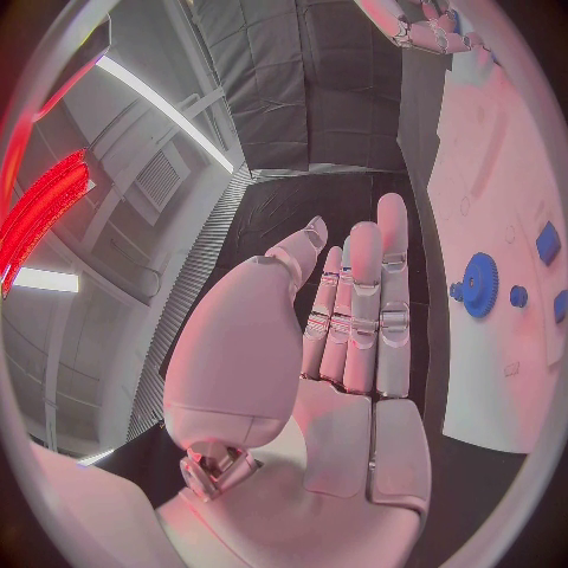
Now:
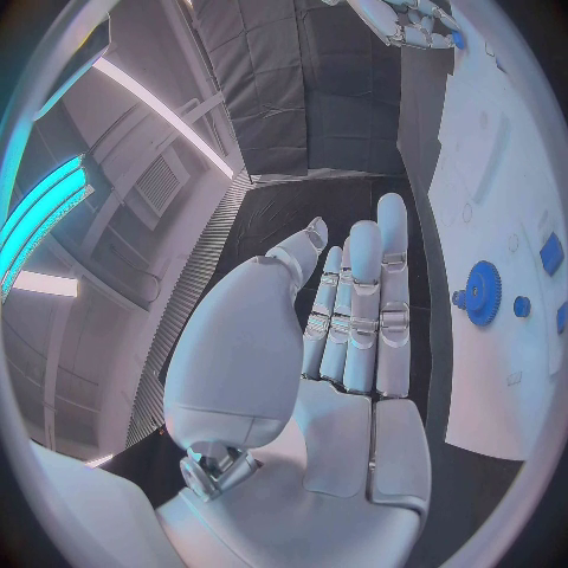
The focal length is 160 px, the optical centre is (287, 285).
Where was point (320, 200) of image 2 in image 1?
[320, 195]
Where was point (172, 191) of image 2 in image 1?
[172, 186]
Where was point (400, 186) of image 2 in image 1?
[400, 182]
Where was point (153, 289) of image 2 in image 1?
[153, 284]
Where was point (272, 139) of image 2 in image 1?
[273, 133]
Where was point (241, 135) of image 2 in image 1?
[242, 130]
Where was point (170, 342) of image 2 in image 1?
[171, 337]
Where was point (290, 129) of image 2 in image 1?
[291, 124]
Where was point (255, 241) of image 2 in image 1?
[255, 237]
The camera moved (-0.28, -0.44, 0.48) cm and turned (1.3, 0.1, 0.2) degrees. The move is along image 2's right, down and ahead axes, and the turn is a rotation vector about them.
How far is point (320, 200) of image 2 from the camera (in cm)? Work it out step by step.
Match in image 1: (320, 195)
Lens distortion: too large to triangulate
Estimated depth ≈ 104.5 cm
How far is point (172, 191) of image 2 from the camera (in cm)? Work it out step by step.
Match in image 1: (172, 186)
Lens distortion: too large to triangulate
Estimated depth ≈ 136.9 cm
